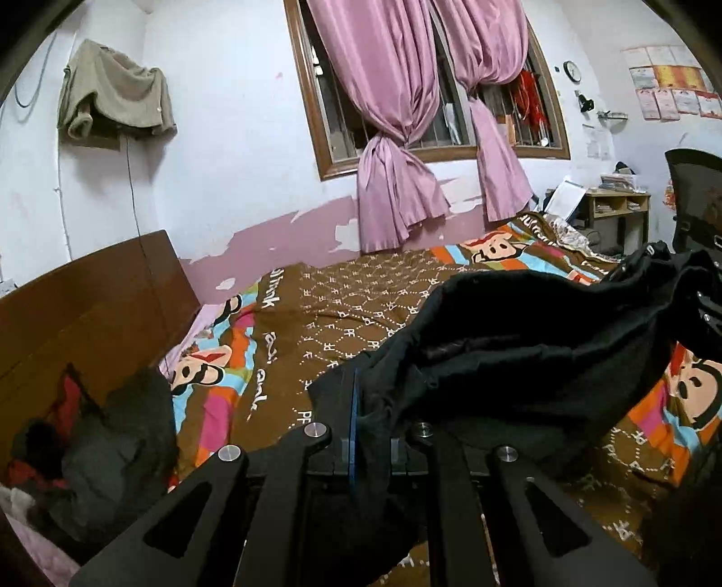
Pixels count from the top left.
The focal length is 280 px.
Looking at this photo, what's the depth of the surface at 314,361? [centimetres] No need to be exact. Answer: 59 cm
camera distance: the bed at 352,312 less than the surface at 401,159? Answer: yes
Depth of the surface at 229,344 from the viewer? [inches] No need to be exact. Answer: 33 in
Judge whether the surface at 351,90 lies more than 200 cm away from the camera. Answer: no
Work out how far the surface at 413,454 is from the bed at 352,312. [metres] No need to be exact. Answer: 0.70 m
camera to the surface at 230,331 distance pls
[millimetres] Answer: 921 mm
